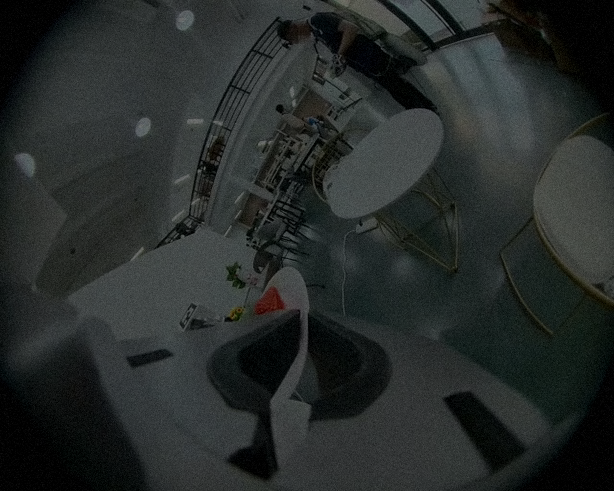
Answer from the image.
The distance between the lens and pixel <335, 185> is 2 feet.
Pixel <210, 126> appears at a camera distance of 11 feet.
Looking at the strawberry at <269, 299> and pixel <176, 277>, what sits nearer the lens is the strawberry at <269, 299>.
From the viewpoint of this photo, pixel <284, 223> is 8 feet away.
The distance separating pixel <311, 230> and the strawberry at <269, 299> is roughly 8 feet.
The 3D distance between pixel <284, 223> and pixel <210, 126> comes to 15 feet.
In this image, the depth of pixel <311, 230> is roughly 8 feet.
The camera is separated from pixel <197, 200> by 16 feet.
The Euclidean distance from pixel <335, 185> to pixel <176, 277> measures 10 feet.
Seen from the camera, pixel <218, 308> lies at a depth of 7 feet.
